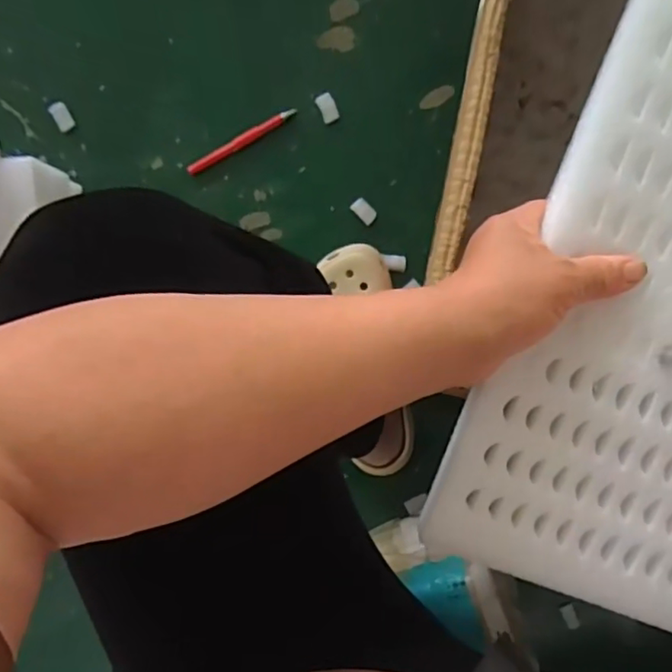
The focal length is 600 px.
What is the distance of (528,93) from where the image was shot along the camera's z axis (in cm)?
62.8

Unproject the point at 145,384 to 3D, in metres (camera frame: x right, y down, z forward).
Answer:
(-0.066, 0.018, 0.218)

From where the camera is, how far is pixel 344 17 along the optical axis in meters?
0.702

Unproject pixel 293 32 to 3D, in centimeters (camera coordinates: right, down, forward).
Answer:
(-4.3, -33.1, 70.9)

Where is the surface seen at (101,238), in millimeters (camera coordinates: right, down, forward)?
(-129, -53, 355)

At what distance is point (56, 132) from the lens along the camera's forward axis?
2.434 ft

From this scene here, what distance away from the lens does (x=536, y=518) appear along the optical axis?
1.140 feet

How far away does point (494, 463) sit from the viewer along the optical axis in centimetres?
35.0

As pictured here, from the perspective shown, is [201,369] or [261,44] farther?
[261,44]

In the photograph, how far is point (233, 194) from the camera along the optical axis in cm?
71.4

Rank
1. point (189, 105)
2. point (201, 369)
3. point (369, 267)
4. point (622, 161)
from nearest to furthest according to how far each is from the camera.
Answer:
point (201, 369) → point (622, 161) → point (369, 267) → point (189, 105)

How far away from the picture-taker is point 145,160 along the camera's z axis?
72.8cm

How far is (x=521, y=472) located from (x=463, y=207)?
0.166 metres

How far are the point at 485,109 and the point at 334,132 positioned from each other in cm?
35.8

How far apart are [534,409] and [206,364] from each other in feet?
0.672

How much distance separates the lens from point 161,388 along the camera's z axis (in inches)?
8.69

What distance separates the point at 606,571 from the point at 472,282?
0.672ft

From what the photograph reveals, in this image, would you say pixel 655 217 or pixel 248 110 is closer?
pixel 655 217

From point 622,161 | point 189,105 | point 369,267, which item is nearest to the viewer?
point 622,161

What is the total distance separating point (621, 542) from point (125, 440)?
0.957 feet

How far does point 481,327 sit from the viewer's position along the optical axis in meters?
0.292

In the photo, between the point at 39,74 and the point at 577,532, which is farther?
the point at 39,74

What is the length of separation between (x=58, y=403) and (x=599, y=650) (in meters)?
0.700
